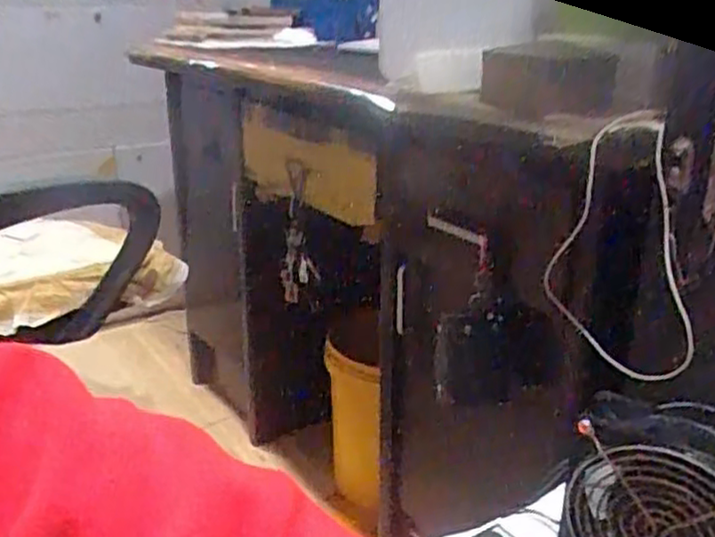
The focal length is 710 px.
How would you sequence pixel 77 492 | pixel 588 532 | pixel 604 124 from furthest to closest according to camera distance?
pixel 604 124 > pixel 588 532 > pixel 77 492

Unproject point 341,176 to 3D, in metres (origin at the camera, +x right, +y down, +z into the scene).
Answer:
(-0.023, -0.128, 0.991)

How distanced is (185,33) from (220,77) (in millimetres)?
150

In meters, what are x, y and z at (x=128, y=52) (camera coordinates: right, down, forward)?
(-0.455, -0.429, 1.416)

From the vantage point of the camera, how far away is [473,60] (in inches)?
27.83

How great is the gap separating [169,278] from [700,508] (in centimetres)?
88.4

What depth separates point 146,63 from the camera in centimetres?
141.6

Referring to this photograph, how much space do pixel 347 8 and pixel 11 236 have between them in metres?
0.695

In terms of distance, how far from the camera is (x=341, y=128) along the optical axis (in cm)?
88.9

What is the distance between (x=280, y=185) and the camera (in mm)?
1185

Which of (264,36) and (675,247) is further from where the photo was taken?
(264,36)

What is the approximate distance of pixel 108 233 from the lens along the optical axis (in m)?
1.099

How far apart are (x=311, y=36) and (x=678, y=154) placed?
92.8cm

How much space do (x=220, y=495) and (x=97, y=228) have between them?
0.933m

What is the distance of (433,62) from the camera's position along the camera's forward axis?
72.4 cm

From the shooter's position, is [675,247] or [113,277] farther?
[113,277]

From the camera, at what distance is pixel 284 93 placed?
1.024 meters

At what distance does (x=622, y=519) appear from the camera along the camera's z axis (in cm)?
43.6

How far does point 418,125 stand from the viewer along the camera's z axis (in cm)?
76.3

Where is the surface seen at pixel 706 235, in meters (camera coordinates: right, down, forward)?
(0.270, -0.026, 0.552)

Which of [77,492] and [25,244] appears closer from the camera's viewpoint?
[77,492]

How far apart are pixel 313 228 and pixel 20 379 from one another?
0.856 meters

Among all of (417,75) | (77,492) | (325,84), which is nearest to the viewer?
(77,492)
